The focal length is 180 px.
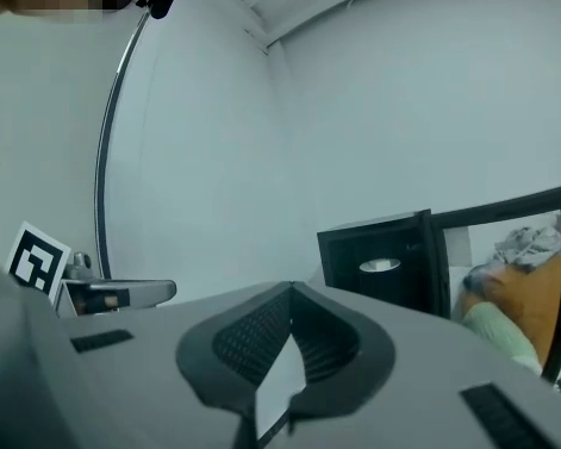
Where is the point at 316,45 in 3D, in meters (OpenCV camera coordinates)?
(0.260, -1.433, 1.012)

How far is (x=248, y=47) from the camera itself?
1052mm

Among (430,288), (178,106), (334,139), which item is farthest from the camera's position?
(334,139)

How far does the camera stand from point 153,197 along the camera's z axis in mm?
547

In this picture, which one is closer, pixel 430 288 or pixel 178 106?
pixel 430 288

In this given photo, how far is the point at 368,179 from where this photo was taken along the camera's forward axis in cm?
95.4

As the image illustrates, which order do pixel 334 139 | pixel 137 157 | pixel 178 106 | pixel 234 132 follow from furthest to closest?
pixel 334 139
pixel 234 132
pixel 178 106
pixel 137 157

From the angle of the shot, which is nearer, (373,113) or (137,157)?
(137,157)

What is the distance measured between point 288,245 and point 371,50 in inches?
56.50

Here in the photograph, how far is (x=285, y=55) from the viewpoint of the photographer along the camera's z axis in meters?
1.195

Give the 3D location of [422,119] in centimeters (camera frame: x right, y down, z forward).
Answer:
(78.6, -56.3, 71.3)

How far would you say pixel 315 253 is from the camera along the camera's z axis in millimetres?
1176

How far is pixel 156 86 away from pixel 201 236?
2.137ft

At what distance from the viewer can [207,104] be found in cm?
74.6

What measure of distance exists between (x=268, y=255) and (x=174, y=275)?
1.548ft

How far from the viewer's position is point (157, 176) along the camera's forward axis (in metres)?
0.562

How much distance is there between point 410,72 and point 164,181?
1.416m

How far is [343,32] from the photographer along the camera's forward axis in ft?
2.809

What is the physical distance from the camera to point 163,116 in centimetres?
57.6

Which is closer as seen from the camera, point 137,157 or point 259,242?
point 137,157

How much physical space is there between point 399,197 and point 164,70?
133.9cm

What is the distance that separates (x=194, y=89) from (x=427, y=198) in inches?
51.88

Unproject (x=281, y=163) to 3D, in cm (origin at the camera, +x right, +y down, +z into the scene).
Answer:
(0.4, -40.9, 116.8)
